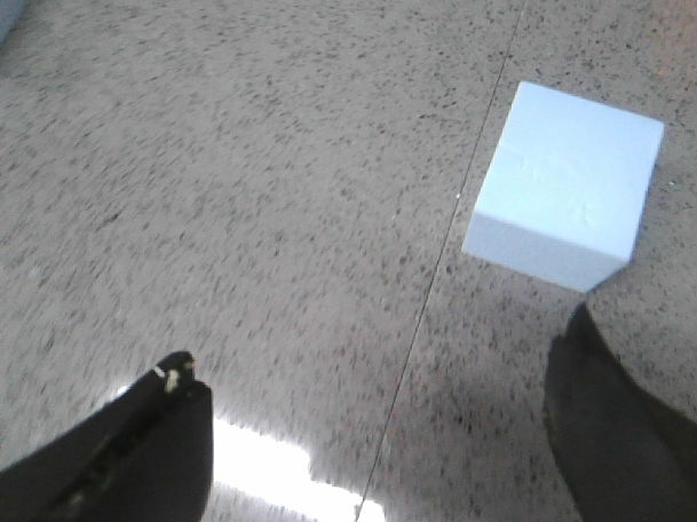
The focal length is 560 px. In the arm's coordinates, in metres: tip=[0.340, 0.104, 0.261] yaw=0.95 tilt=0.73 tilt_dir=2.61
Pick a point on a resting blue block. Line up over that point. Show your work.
Resting blue block: pixel (557, 210)
Where the gripper would land: (405, 422)
Gap right in the picture ≈ 0.064 m
Gap up in the picture ≈ 0.073 m
Picture right, in the arm's axes = (cos(yaw), sin(yaw)) = (cos(0.95), sin(0.95)) = (0.582, 0.813)
Picture up, in the arm's axes = (-sin(yaw), cos(yaw)) = (-0.813, 0.582)
Move = gap right × picture right + gap up × picture up = 0.064 × (0.582, 0.813) + 0.073 × (-0.813, 0.582) = (-0.022, 0.095) m
Goal = tip + move = (0.340, 0.104) + (-0.022, 0.095) = (0.318, 0.199) m
Length of the move = √((-0.022)² + 0.095²) = 0.098 m
Lined up already (within 0.02 m)? 0.098 ≥ 0.02, so no
